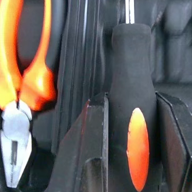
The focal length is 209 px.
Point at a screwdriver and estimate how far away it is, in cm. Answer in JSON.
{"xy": [133, 141], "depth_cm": 7.5}
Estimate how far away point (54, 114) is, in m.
0.106
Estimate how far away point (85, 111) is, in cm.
7.6
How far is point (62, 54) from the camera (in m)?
0.110
